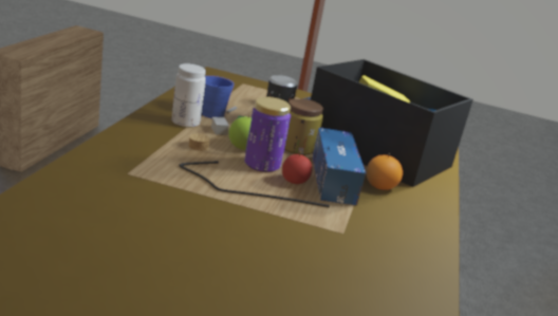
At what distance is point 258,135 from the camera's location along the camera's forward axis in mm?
1269

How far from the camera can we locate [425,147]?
1.325 m

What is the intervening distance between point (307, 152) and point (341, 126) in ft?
0.337

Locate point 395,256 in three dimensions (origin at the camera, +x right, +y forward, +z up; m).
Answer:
(0.197, 1.080, -0.166)

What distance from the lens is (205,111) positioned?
1.518 meters

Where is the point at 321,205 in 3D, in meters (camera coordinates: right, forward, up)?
(0.080, 1.200, -0.088)

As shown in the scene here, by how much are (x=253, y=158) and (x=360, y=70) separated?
45.6 centimetres

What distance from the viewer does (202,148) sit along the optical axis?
1.342m

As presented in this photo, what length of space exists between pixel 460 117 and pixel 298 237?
54.6cm

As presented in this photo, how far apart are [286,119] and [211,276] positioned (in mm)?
425

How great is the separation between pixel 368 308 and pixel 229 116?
2.437 ft

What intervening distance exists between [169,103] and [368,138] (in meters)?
0.490

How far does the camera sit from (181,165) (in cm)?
125.1

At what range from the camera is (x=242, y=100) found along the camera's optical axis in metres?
1.677

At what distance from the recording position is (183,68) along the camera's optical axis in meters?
1.404

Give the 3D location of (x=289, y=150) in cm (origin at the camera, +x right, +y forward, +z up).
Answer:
(2.2, 141.0, 1.6)

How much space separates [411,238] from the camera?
1.149m

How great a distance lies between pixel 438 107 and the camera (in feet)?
4.907
